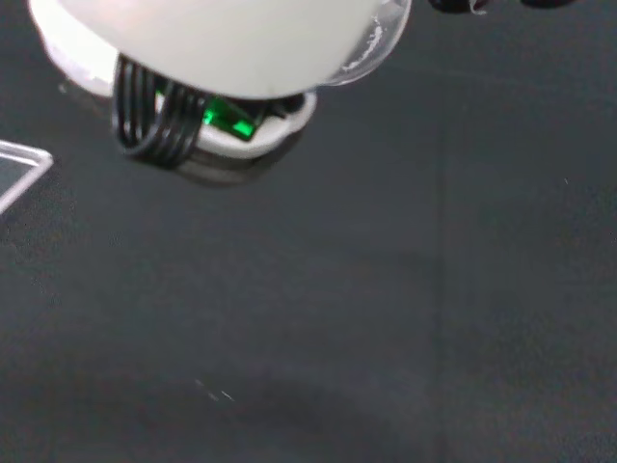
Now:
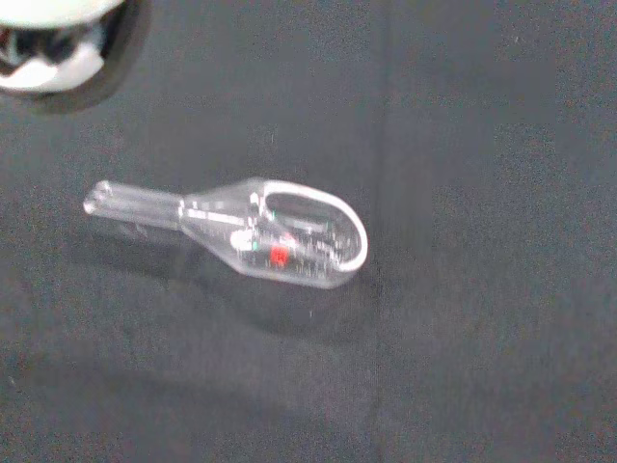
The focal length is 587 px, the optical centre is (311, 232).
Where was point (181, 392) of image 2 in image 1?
out of view
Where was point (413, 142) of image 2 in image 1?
[471, 285]
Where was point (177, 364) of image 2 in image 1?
out of view
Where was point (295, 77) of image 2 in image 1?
[359, 228]
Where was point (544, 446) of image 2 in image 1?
out of view
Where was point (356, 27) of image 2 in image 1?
[413, 174]
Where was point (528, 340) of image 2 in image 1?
out of view
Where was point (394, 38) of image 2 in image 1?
[449, 181]
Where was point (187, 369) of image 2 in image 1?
out of view
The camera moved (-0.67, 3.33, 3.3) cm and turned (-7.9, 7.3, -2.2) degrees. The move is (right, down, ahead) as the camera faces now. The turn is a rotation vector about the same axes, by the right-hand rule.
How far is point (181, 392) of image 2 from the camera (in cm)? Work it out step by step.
In image 1: out of view, so can't triangulate
Depth by eye ≈ 20.0 cm
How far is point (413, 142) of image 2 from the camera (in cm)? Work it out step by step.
In image 1: (471, 285)
Lens distortion: small
With the camera's turn undone = (471, 285) rotated by (7.9, -7.3, 2.2) degrees = (392, 208)
Parallax in y = 208 − 142 = 66 px
Pixels from centre = 208 − 232 = -24 px
Depth = (focal length × move down − pixels from centre × move ahead) ÷ parallax = (587 × 3.33 − (-24) × 3.3) ÷ 66 = (1954.71 − (-79.2)) ÷ 66 = 2033.91 ÷ 66 = 30.8 cm
